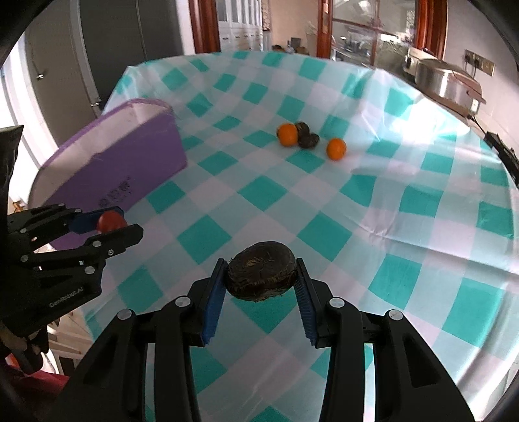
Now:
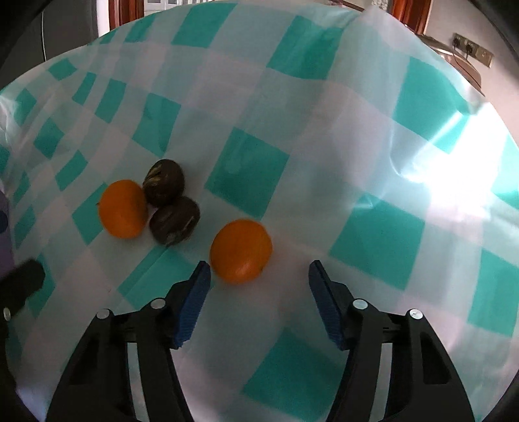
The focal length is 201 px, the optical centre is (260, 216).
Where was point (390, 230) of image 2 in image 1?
[386, 146]
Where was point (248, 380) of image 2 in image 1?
[341, 188]
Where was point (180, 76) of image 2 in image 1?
[304, 90]
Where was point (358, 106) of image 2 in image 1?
[371, 107]
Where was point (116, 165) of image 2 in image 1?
[266, 124]
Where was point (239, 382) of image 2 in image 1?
[338, 188]
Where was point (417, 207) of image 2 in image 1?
[396, 140]
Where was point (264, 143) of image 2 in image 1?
[340, 119]
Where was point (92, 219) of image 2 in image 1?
[259, 141]
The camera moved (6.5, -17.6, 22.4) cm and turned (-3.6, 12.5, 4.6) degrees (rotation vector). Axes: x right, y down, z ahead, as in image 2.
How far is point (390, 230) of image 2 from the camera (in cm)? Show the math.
Same point in image 1: (386, 146)
Lens distortion: too large to triangulate
Estimated depth ≈ 11.4 cm
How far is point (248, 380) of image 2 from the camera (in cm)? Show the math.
Same point in image 1: (341, 188)
Lens distortion: too large to triangulate
Estimated depth ≈ 9.6 cm
